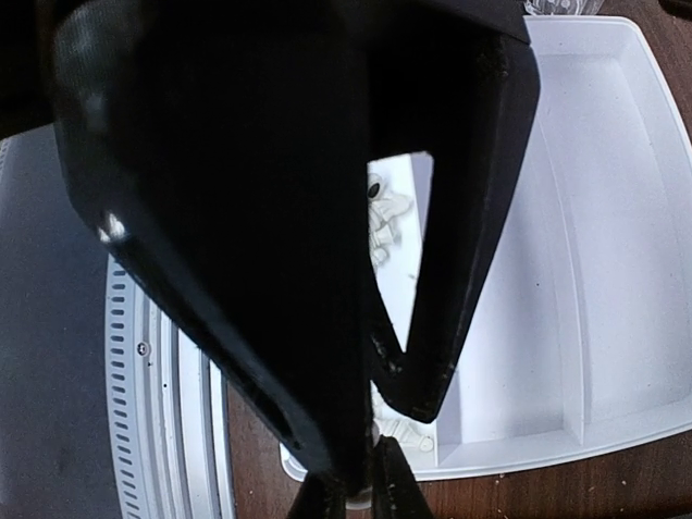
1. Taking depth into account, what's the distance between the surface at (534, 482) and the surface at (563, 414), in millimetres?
48 mm.
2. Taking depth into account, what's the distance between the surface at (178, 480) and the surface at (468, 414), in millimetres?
225 mm.
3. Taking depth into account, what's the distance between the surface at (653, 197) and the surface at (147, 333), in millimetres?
385 mm.
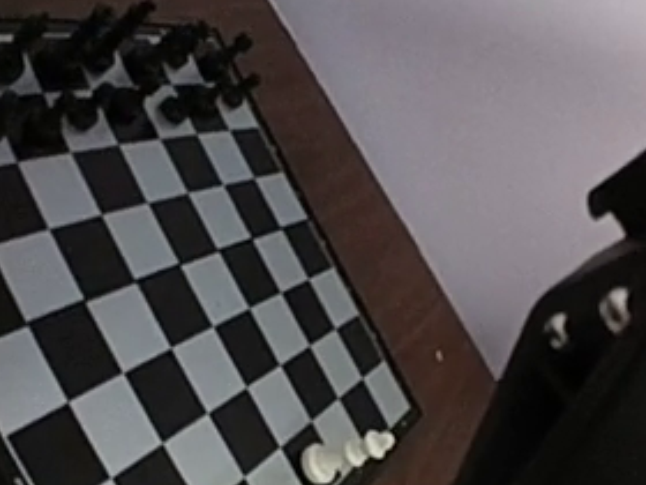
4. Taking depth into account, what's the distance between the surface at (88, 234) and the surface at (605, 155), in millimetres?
428 mm.
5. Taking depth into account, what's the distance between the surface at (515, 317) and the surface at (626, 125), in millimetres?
192 mm.
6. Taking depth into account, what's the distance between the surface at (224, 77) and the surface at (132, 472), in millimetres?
260 mm.
